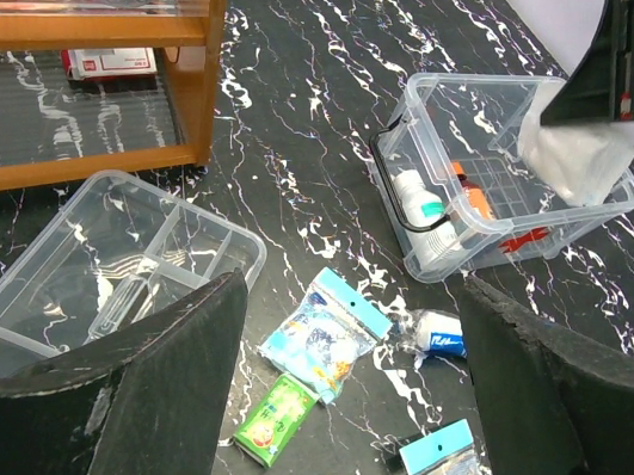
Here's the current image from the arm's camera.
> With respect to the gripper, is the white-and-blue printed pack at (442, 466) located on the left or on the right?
Right!
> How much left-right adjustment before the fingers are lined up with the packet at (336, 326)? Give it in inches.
Just about 0.6 in to the left.
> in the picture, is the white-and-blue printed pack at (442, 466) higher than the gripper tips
No.
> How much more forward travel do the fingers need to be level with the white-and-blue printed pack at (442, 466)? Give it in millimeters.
About 9 mm along the axis.
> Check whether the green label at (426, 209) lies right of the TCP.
yes
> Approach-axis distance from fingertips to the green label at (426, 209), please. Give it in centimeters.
21.9 cm from the fingertips.
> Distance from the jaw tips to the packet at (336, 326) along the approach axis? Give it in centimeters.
10.7 cm forward.
